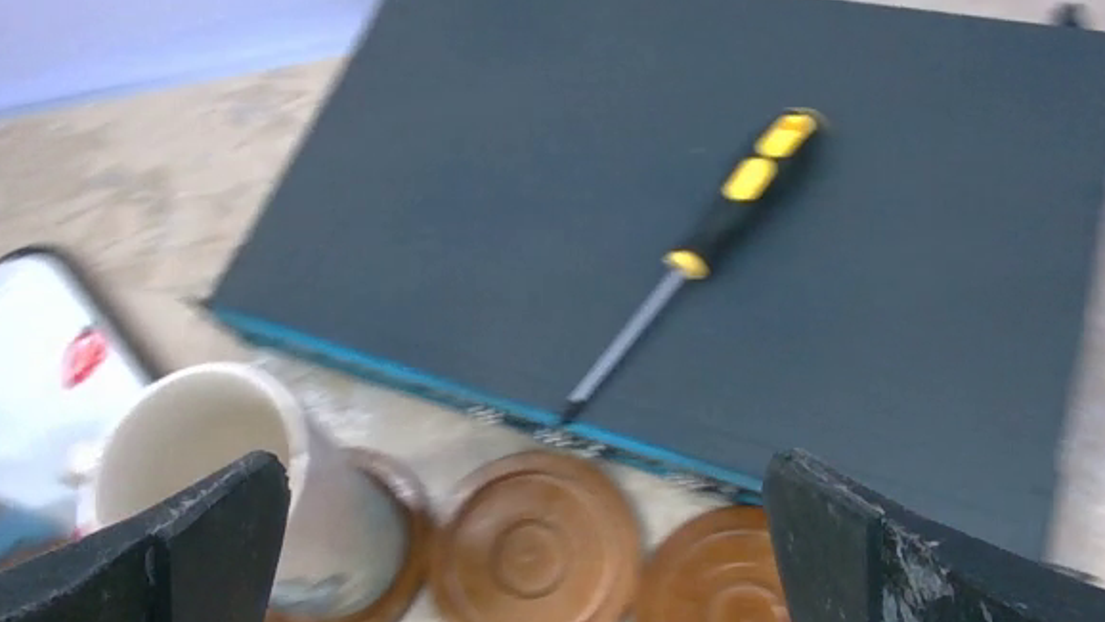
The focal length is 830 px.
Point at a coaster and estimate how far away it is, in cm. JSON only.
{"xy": [538, 548], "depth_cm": 41.9}
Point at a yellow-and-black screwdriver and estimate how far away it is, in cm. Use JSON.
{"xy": [694, 257], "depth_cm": 40.7}
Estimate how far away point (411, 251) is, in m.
0.463
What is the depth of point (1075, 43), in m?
0.427
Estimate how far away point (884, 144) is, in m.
0.426
